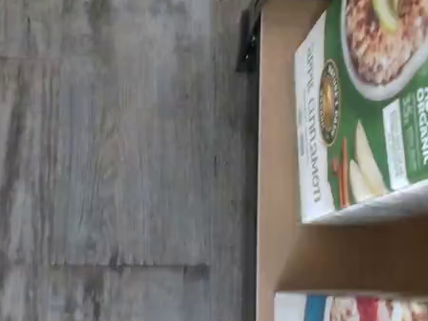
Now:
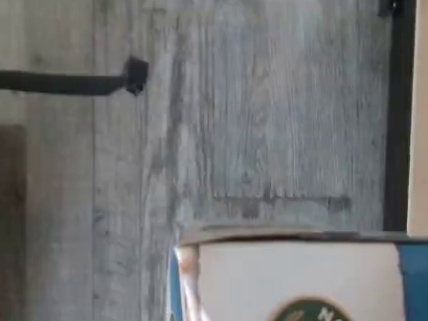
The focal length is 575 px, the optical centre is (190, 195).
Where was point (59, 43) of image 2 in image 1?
out of view
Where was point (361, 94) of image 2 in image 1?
[219, 151]
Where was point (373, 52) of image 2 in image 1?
[232, 108]
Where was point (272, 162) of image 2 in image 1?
[121, 224]
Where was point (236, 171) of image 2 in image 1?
[79, 234]
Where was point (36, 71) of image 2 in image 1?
out of view
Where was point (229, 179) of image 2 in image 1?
[70, 244]
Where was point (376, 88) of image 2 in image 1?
[236, 146]
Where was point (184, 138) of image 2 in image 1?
[19, 196]
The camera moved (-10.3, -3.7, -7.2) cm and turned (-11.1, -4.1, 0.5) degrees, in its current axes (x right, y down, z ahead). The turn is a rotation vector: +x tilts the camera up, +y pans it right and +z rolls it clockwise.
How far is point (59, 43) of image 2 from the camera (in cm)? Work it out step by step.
Match in image 1: out of view, so can't triangulate
Estimated depth ≈ 56.2 cm
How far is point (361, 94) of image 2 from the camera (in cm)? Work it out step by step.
Match in image 1: (219, 151)
Lens distortion: small
Corrected for the turn = (219, 151) rotated by (11.1, 4.1, -0.5) degrees = (261, 35)
Disparity in x = 261 - 361 = -100 px
Pixels from centre = 261 - 190 = 71 px
Depth = (focal length * move right - pixels from centre * move ahead) / disparity = (575 * (-10.3) - 71 * (-7.2)) / (-100) = (-5922.5 - (-511.2)) / (-100) = -5411.3 / (-100) = 54.1 cm
